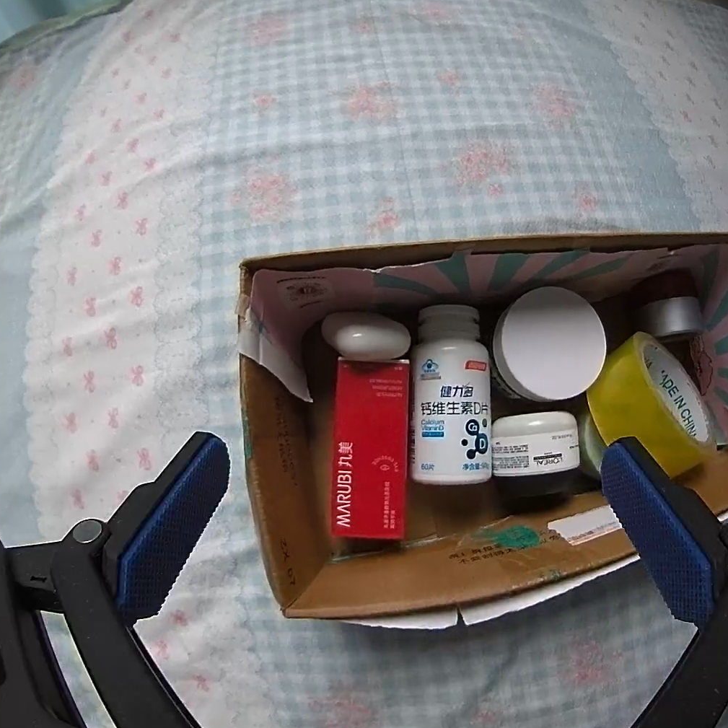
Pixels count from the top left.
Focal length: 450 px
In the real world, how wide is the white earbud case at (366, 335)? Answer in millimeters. 28 millimeters.
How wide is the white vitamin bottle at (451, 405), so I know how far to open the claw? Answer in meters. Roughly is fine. 0.04 meters.
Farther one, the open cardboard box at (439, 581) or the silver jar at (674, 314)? The silver jar.
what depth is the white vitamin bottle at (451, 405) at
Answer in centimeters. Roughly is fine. 24 centimeters.
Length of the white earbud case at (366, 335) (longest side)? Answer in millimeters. 50 millimeters.
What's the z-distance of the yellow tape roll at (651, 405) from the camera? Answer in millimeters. 214 millimeters.
